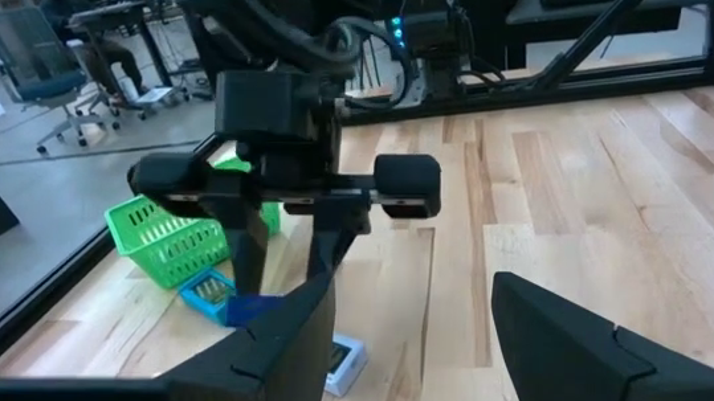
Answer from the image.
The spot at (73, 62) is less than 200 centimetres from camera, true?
no

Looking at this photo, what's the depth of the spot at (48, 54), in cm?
361.5 centimetres

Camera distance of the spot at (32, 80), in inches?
142.4 inches

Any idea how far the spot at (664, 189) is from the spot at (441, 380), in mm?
279 millimetres

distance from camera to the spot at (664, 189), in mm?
371 millimetres

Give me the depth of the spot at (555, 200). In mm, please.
391 millimetres

